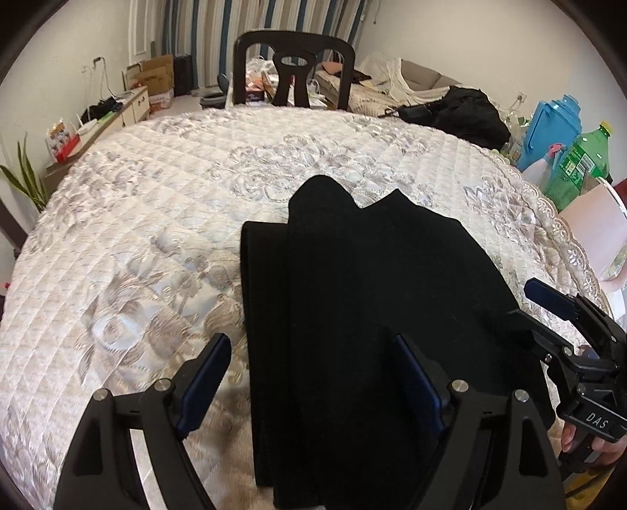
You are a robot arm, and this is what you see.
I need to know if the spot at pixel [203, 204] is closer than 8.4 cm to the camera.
No
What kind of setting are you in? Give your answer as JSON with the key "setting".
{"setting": "a cluttered room in a home"}
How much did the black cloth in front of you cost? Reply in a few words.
I can't tell its price.
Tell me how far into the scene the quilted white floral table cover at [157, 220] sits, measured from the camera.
About 17.9 cm
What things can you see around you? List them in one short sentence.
I can see a folded black cloth, a floral quilted cover, a dark chair, a green bottle, a blue jug, a plant, a striped curtain and black gripper parts.
